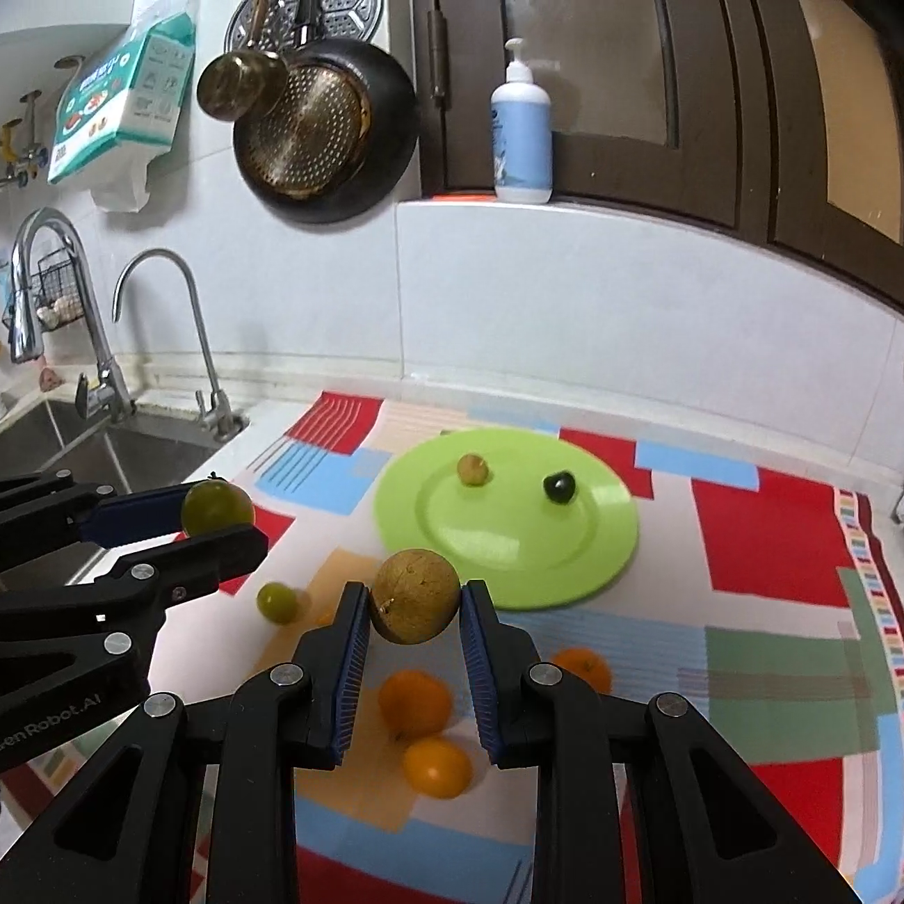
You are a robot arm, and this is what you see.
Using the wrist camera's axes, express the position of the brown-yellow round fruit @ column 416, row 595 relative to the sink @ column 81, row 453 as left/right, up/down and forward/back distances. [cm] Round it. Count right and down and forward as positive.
[+54, +7, -43]

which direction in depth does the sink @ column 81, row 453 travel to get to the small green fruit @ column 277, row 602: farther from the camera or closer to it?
closer

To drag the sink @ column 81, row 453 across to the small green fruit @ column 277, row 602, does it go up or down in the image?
down

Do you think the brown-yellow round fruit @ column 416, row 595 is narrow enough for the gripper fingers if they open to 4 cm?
yes

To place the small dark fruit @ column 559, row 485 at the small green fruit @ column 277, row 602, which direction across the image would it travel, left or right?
left

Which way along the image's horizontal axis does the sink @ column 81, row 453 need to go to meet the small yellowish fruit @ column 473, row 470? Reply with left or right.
right

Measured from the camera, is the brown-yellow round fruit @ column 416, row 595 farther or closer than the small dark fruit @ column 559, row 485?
closer

